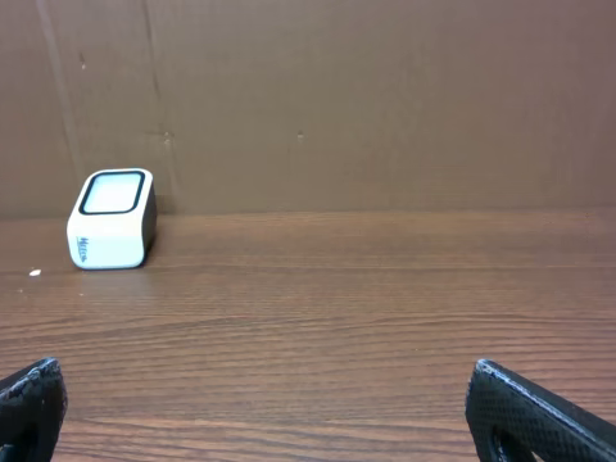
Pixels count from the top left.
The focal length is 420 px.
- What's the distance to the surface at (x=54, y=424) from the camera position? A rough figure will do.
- 9 centimeters
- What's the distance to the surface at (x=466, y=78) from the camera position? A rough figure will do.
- 57 centimeters
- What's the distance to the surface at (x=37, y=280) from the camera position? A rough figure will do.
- 46 centimeters
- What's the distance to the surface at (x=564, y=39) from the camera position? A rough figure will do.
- 55 centimeters
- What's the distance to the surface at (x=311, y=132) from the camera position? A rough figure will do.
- 59 centimeters
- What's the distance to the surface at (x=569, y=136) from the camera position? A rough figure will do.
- 61 centimeters
